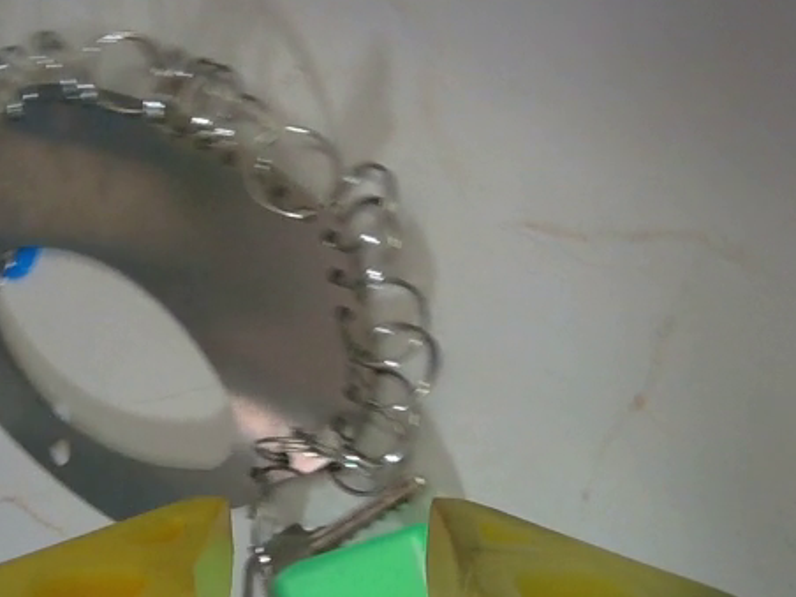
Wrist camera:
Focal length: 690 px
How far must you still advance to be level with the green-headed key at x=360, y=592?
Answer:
roughly 3.7 cm
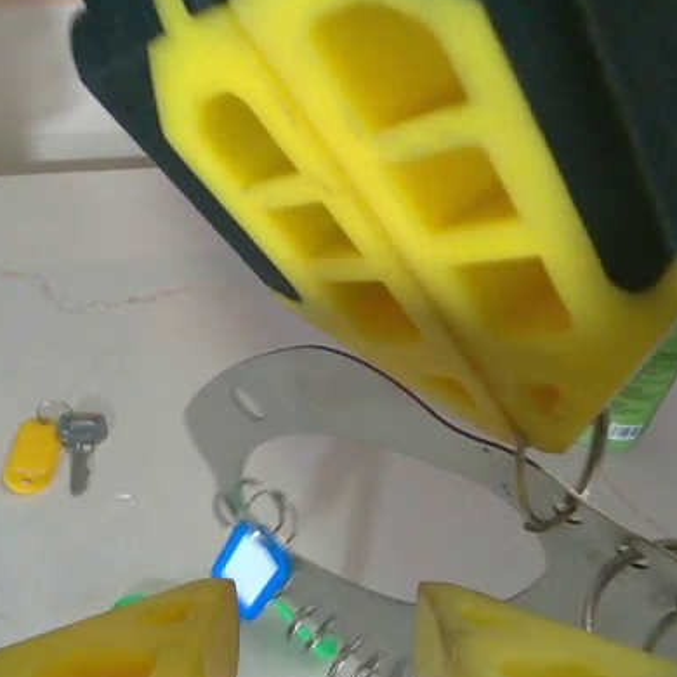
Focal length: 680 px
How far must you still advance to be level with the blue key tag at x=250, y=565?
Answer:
roughly 8.6 cm
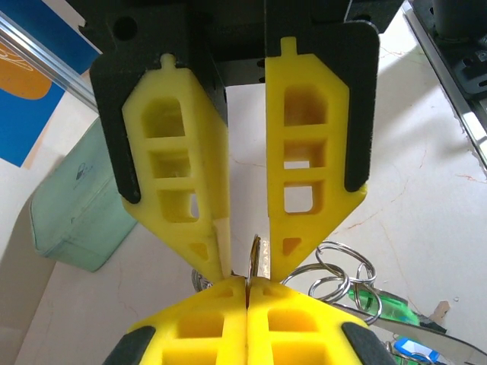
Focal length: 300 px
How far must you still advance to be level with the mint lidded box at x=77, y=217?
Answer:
roughly 31.0 cm
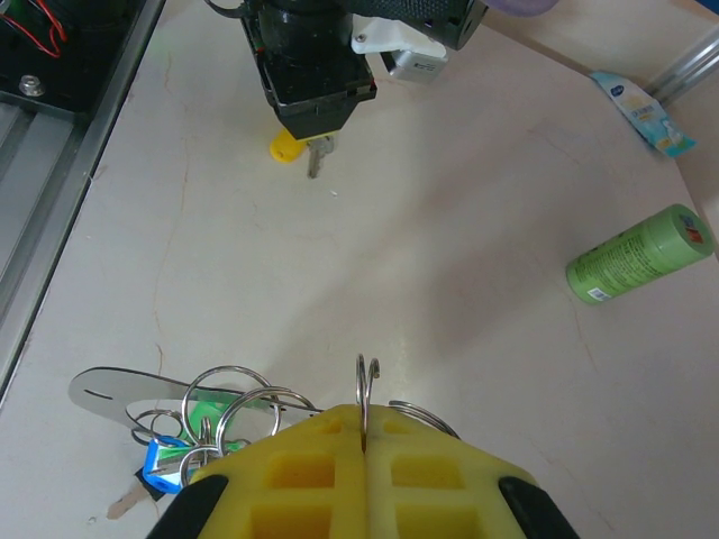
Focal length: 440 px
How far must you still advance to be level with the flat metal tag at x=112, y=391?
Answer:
roughly 10.3 cm
